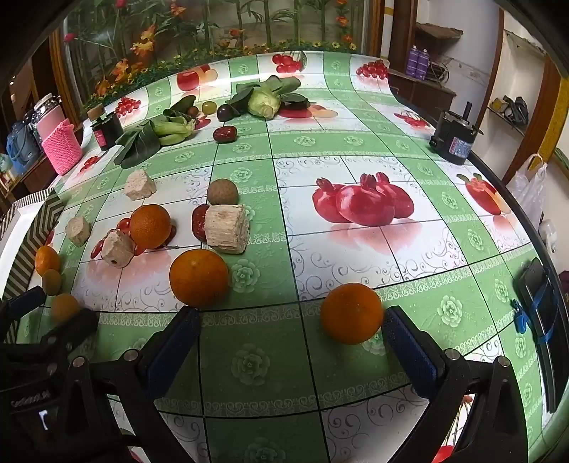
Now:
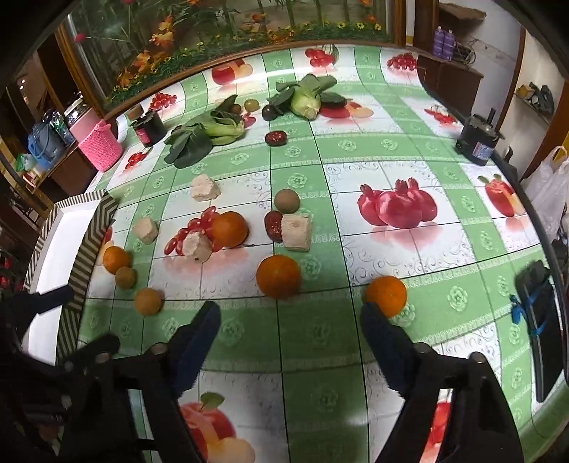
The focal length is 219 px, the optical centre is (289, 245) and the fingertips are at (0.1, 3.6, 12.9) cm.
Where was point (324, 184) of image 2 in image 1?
[272, 178]
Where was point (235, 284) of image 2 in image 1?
[152, 295]
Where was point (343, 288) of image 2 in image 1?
[288, 304]
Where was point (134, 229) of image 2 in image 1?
[67, 229]
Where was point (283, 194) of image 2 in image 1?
[216, 185]
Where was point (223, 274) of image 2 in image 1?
[142, 282]
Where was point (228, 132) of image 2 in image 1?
[176, 129]
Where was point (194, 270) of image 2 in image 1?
[113, 277]
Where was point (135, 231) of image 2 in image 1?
[68, 231]
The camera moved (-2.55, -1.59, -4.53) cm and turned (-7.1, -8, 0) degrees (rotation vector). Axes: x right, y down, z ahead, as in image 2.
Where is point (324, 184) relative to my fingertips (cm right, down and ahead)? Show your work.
Match in image 1: (272, 178)
Lens distortion: small
With the camera's turn undone = (272, 178) rotated by (7.1, 8, 0) degrees = (303, 147)
Disparity in y = 147 - 184 = -37 px
Pixels from centre = 147 - 245 = -98 px
Depth = (focal length * move down - pixels from centre * move ahead) / disparity = (219 * (-1.59) - (-98) * (-4.53)) / (-37) = (-348.21 - 443.94) / (-37) = -792.15 / (-37) = 21.4 cm
Right of the camera: about 3.5 cm
Down from the camera: about -6.1 cm
From the fingertips = (right, down, depth) - fingertips = (3.5, -6.1, 21.4) - (0.1, 3.6, 12.9) = (3.4, -9.7, 8.5) cm
Between the fingers? no
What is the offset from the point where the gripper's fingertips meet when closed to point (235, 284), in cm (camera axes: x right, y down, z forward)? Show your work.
Match in image 1: (152, 295)
Lens distortion: too large to triangulate
Depth: about 17.7 cm
Right of the camera: about -4.5 cm
Down from the camera: about 3.3 cm
From the fingertips = (right, down, depth) - fingertips = (-4.5, 3.3, 17.7) - (0.1, 3.6, 12.9) = (-4.6, -0.3, 4.8) cm
Between the fingers? no
